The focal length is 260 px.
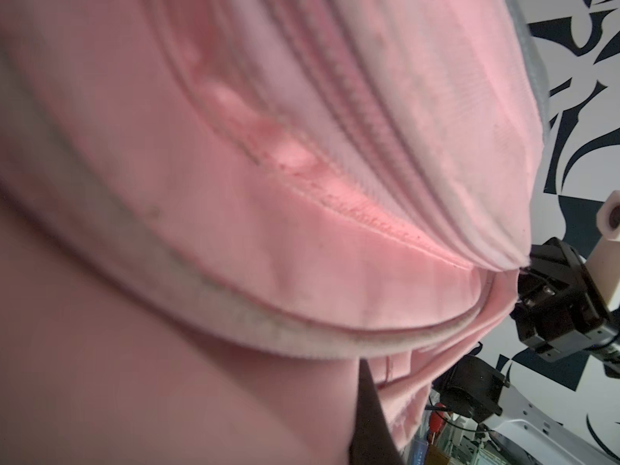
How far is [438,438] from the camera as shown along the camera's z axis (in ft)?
2.548

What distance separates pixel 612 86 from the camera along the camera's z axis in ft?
1.381

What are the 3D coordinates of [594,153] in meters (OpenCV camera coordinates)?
(0.578, -0.150, 0.458)

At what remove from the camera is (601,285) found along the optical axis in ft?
0.651

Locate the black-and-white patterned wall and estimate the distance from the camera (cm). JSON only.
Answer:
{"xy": [619, 133], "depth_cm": 42.6}

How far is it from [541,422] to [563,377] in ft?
1.105

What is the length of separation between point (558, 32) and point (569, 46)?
36 mm

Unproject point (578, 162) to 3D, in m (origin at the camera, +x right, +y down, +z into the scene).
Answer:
(0.564, -0.137, 0.478)

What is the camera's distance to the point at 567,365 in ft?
1.850

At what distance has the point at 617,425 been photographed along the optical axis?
516mm

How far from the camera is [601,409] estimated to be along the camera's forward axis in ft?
1.746

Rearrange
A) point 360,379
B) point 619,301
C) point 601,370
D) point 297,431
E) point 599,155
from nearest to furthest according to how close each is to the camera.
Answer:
point 297,431 → point 360,379 → point 619,301 → point 599,155 → point 601,370

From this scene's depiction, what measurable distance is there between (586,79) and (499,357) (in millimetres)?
652

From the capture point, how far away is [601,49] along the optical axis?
16.65 inches

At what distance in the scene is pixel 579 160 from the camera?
47.7 centimetres

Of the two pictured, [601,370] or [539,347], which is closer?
[539,347]

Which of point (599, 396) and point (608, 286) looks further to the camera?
point (599, 396)

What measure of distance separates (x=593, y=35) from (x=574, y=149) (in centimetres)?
20.1
